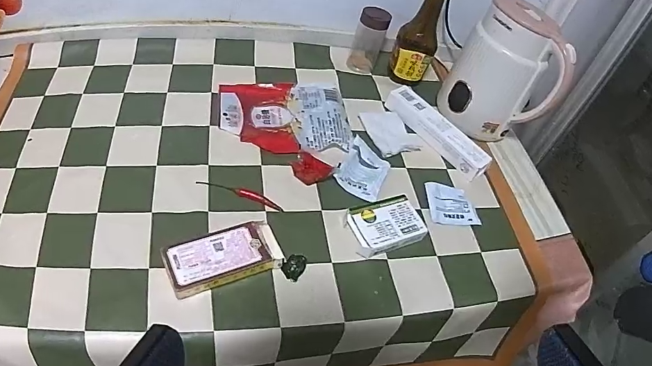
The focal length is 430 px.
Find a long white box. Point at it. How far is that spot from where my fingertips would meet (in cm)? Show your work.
Where the fingertips would meet: pixel (355, 315), depth ≈ 13.1 cm
Long white box: pixel (437, 131), depth ≈ 52.3 cm
Forward = object depth - fingertip depth = 52.3 - 13.1 = 39.2 cm
Right of the fingertips ≈ 10.2 cm
Down from the fingertips ≈ -12.6 cm
Distance = √(forward² + right² + down²) = √(39.2² + 10.2² + (-12.6)²) = 42.4 cm
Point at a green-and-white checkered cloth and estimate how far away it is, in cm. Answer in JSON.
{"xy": [94, 176], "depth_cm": 38.3}
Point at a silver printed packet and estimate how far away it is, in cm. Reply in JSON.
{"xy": [323, 120], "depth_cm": 51.1}
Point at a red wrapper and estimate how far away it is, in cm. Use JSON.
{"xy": [257, 120], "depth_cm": 48.4}
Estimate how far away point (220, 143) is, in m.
0.452
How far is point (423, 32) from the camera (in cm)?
53.5
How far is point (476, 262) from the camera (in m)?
0.446
